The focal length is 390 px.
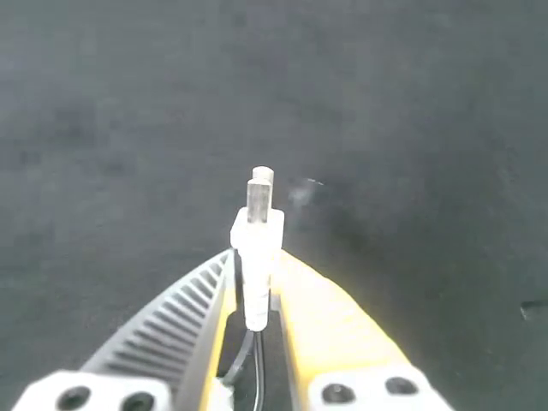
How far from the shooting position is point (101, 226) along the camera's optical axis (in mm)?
210

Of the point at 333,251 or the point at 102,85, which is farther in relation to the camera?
the point at 333,251

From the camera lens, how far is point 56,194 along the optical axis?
0.669ft

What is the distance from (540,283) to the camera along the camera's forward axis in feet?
0.801

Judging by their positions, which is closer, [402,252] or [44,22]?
[44,22]

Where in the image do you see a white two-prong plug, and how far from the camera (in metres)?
(258, 232), 0.116 metres

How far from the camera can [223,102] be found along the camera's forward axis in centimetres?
20.2

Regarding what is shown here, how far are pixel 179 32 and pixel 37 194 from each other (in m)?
0.111

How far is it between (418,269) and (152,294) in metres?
0.156

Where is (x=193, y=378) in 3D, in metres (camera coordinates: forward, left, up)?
(0.080, 0.015, -0.037)

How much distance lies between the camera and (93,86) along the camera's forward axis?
19.4 cm

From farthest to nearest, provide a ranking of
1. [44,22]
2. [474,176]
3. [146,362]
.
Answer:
[474,176] → [44,22] → [146,362]

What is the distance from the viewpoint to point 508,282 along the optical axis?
0.792ft

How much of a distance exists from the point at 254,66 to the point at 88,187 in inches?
4.21

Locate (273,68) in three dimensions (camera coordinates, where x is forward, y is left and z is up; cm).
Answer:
(20.0, -0.4, 6.8)

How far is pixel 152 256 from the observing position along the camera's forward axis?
21.6 centimetres

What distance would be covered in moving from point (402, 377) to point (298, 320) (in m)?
0.028

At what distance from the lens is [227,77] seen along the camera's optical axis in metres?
0.199
